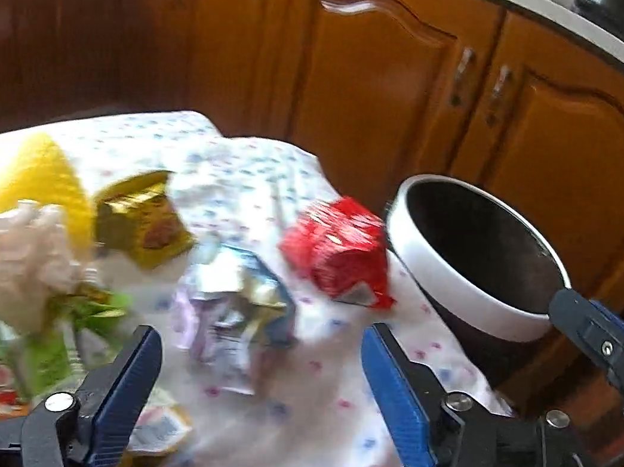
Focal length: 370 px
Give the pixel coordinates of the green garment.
Not in this picture.

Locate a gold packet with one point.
<141, 219>

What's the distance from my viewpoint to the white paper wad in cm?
16 centimeters.

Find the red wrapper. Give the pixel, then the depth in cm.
<338, 248>, 22 centimeters

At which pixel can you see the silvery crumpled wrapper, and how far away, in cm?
<233, 314>, 17 centimeters

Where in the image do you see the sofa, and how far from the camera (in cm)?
Not in this picture.

